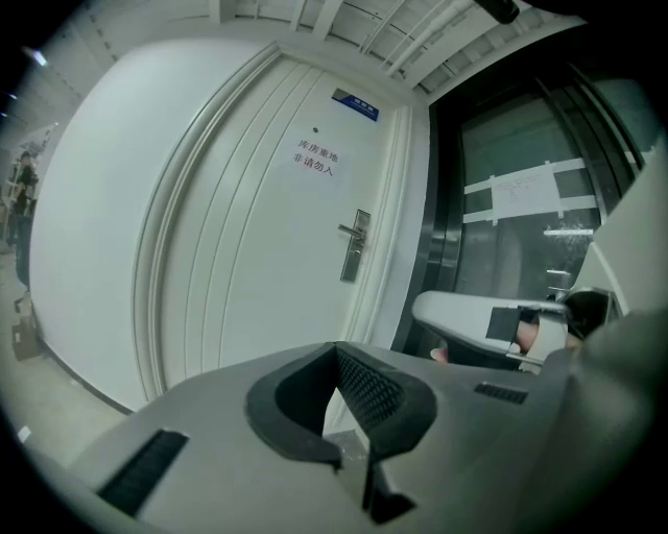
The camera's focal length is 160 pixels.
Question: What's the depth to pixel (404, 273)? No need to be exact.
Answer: about 0.79 m

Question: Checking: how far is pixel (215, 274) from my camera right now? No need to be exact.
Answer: about 0.54 m

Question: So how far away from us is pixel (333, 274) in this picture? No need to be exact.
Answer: about 0.71 m

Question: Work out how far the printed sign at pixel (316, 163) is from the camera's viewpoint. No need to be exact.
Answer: about 0.65 m

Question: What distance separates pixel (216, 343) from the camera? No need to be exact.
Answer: about 0.55 m

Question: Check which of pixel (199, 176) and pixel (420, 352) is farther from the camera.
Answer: pixel (420, 352)

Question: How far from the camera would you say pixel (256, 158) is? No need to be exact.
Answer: about 0.56 m

